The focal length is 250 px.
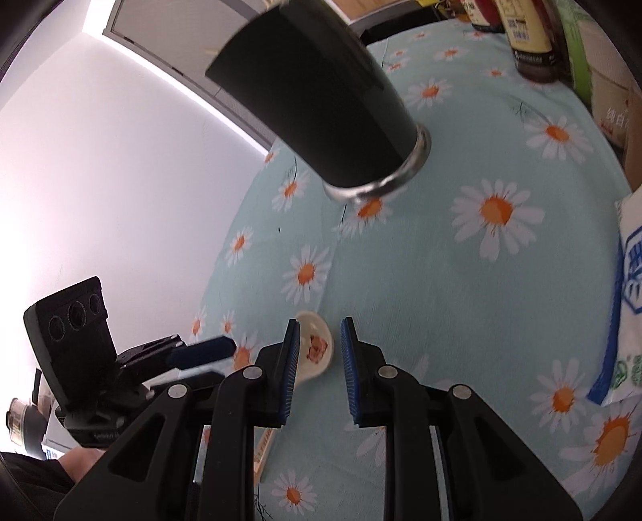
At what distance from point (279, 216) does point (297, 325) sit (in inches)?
7.42

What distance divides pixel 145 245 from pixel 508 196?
144.9 centimetres

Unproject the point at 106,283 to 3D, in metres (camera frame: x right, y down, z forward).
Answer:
(-1.102, 0.089, 0.931)

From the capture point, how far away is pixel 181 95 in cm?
112.7

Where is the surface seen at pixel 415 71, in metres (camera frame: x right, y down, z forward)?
(0.137, -0.275, 0.245)

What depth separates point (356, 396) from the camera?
72 millimetres

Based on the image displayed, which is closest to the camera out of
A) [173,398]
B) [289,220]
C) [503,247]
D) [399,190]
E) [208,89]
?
[173,398]

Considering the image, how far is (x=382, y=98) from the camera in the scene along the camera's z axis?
140 millimetres

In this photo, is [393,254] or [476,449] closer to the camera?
[476,449]

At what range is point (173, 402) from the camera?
2.37 inches

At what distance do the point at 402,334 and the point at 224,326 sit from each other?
202 mm

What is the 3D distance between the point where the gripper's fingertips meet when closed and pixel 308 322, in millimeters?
46

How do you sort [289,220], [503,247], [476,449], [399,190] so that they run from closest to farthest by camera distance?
[476,449], [503,247], [399,190], [289,220]

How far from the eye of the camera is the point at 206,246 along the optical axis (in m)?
1.384

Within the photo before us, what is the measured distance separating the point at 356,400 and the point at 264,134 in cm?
172.9

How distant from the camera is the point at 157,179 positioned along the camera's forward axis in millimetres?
1121

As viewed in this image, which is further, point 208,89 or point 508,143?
point 208,89

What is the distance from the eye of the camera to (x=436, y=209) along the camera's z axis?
152 mm

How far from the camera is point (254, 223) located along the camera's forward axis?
1.043 feet

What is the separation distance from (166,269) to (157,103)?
3.435 ft

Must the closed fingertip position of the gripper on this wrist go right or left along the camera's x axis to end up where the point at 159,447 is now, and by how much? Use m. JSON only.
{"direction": "left", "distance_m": 0.043}

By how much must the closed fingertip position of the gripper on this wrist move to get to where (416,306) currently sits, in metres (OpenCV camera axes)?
(0.057, -0.013, 0.006)

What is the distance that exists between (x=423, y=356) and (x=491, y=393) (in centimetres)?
4.5

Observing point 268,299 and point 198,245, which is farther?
point 198,245

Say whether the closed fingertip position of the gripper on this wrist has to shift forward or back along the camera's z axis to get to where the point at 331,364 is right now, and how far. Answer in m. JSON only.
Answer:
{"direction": "forward", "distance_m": 0.026}

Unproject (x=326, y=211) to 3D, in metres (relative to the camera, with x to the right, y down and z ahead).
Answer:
(0.008, -0.052, 0.228)

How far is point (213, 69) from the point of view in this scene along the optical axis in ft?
0.370
